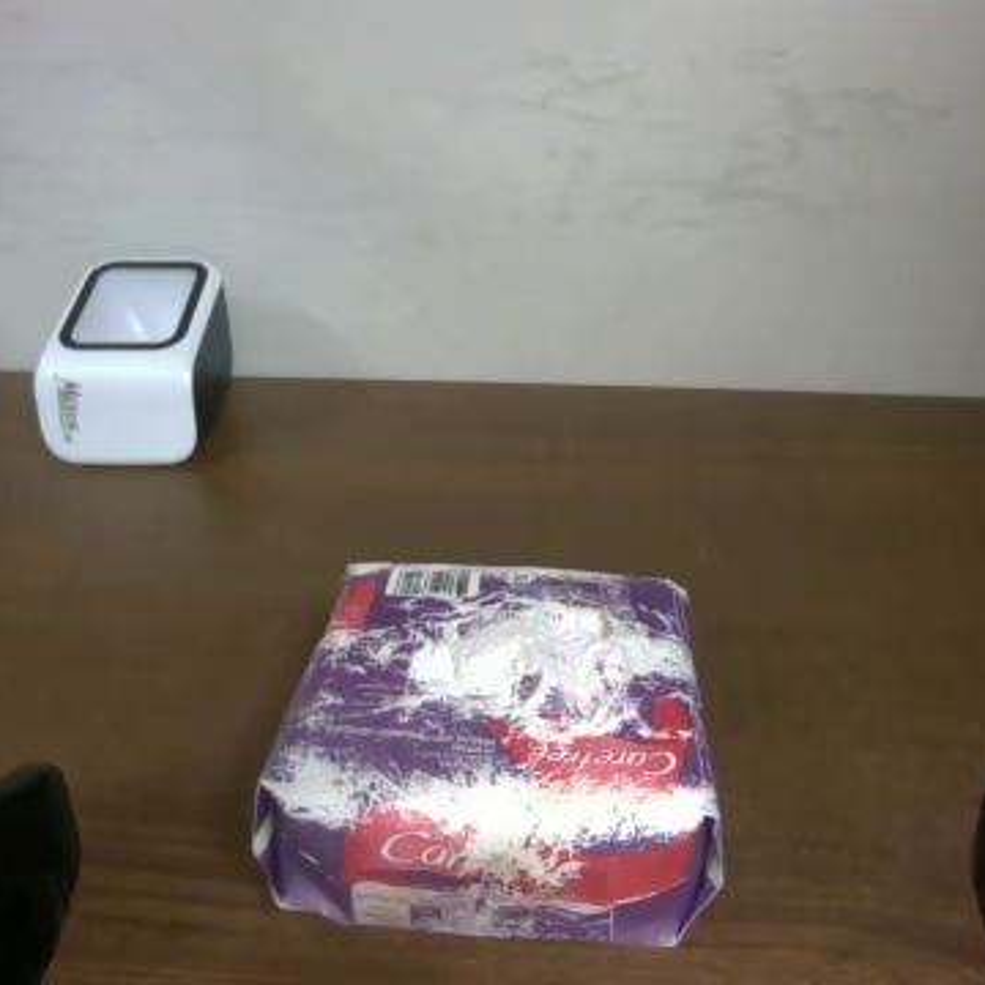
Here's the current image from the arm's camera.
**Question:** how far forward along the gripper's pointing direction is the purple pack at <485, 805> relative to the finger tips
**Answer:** Only counting the approach direction, the purple pack at <485, 805> is forward of the fingertip plane by 11.1 cm.

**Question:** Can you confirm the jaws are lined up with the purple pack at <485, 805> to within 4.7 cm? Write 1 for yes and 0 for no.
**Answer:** 0

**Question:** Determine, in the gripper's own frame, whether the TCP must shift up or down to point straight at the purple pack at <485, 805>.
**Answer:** For pointing at the purple pack at <485, 805>, the required vertical shift in the gripper's frame is down.

